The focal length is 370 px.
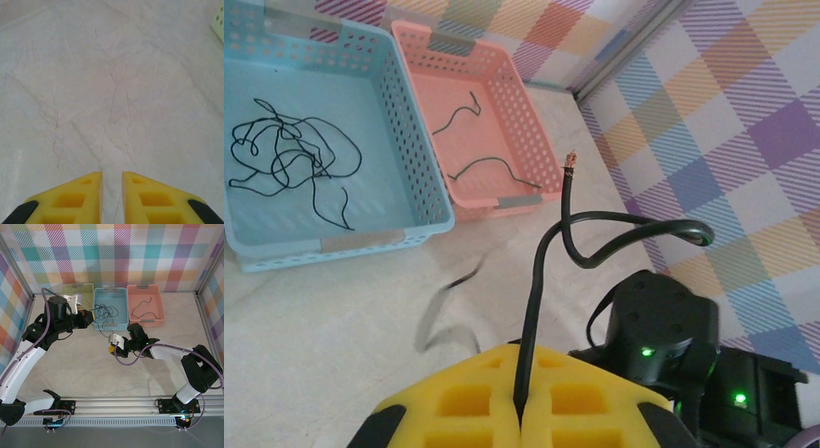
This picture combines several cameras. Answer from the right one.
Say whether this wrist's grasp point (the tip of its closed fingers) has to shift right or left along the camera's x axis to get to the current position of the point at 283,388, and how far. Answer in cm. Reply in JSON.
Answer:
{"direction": "left", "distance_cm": 21.6}

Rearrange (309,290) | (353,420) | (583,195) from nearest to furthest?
(353,420), (309,290), (583,195)

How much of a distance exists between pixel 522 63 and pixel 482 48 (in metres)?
0.17

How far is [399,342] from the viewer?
1.339ft

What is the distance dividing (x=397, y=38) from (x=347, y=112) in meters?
0.12

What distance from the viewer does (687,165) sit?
753 mm

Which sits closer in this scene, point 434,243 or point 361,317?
point 361,317

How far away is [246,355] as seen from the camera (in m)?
0.33

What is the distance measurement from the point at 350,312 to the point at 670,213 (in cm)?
65.9

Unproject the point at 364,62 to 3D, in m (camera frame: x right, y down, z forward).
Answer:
(-0.209, -0.224, 0.499)

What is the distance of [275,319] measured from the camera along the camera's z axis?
1.153 ft

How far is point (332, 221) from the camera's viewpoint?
1.374 feet

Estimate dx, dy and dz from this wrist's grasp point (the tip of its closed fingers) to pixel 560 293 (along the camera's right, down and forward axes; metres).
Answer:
(0.068, 0.072, 0.483)

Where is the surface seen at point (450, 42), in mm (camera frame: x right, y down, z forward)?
(-103, -285, 567)

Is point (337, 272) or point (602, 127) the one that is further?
point (602, 127)

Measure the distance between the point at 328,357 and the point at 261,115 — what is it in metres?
0.29

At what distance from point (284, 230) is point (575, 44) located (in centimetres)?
64.7

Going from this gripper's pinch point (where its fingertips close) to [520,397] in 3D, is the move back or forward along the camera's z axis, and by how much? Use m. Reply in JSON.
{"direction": "back", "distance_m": 0.027}

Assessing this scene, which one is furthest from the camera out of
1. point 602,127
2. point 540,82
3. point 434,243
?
point 602,127

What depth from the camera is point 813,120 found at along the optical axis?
0.59 meters

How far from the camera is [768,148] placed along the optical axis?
0.64 meters

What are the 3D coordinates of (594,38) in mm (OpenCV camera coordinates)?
(162, -389, 759)

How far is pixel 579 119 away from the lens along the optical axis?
83.4 centimetres

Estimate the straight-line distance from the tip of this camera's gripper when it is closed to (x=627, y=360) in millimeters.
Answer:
178

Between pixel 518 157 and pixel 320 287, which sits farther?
pixel 518 157

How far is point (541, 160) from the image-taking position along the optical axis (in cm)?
59.1

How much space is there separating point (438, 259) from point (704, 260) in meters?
0.56
